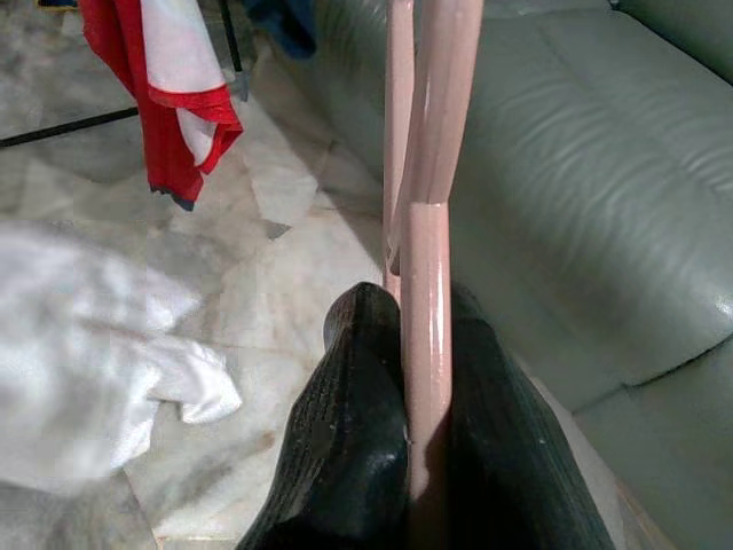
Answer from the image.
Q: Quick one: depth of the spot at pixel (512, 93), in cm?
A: That's 59.4 cm.
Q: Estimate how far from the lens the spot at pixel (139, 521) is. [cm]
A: About 63.7 cm.
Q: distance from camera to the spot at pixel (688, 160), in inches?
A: I'd estimate 23.7 in.
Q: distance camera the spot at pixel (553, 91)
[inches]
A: That's 23.9 in.
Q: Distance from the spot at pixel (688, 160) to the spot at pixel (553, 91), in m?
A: About 0.198 m, straight-line.
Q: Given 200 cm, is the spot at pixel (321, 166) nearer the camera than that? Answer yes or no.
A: Yes.
